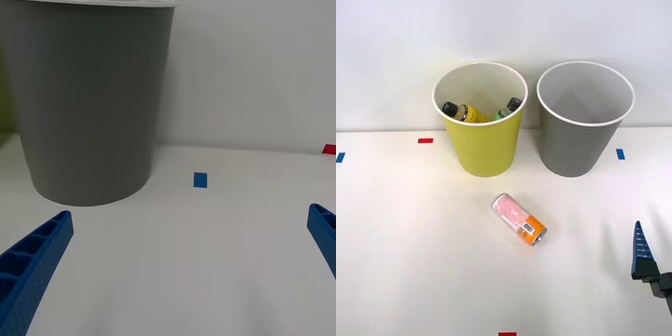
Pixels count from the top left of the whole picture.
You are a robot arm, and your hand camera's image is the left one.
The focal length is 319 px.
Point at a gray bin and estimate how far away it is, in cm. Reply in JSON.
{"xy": [86, 108], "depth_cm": 31.7}
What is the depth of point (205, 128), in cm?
53.5
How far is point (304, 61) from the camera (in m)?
0.488
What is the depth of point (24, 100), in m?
0.320
